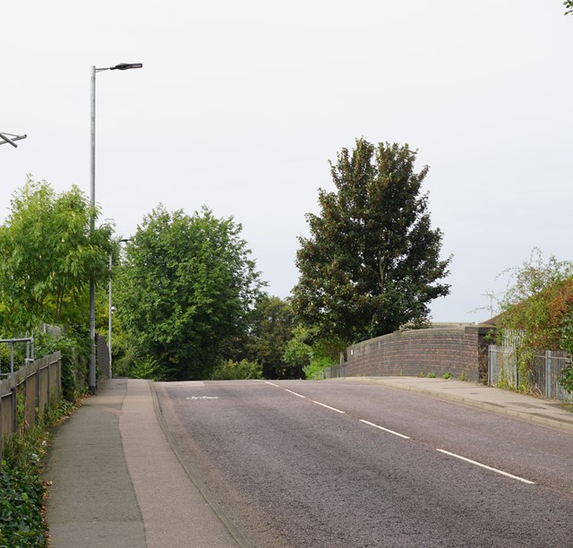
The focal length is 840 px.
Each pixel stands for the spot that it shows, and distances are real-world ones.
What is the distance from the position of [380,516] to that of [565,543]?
202 cm

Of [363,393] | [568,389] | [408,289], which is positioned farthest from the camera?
[408,289]

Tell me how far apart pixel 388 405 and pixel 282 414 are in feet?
12.6

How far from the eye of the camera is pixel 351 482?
444 inches

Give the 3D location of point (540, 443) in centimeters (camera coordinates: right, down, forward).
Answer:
(469, 313, 1553)

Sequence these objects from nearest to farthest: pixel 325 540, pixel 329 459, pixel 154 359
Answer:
1. pixel 325 540
2. pixel 329 459
3. pixel 154 359

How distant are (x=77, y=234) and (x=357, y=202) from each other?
2418 cm

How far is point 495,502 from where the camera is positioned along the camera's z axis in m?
9.97

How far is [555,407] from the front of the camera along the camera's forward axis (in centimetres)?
2109

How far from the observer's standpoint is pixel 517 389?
83.9ft

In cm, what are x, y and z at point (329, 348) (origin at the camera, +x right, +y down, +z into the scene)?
(348, 598, 6731)

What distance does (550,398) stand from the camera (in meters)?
23.5

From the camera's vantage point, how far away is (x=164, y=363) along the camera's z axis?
5825 cm

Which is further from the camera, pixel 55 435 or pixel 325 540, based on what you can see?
pixel 55 435

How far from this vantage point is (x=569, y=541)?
27.0 feet

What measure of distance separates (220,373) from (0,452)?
66331 millimetres

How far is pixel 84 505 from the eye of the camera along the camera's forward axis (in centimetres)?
970

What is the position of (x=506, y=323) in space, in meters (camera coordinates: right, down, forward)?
(6.75, 1.53, 25.83)

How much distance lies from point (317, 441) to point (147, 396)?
10.8 metres

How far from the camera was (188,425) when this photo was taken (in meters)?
17.9

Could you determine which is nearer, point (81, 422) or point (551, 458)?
point (551, 458)

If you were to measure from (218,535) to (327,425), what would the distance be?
9.49 meters

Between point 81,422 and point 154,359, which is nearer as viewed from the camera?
point 81,422
